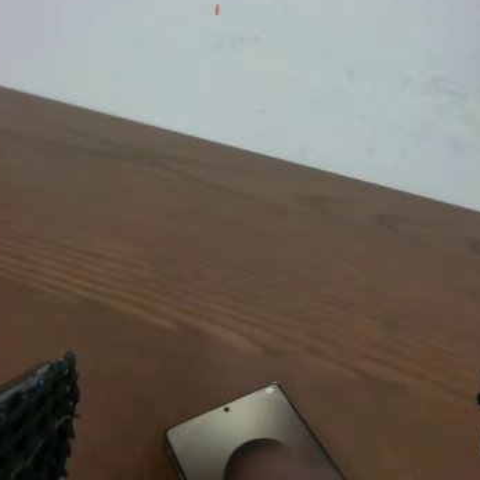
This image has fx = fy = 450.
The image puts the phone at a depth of 252 millimetres.
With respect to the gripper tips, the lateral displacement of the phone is 23 millimetres to the left.
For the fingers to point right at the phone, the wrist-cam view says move down.
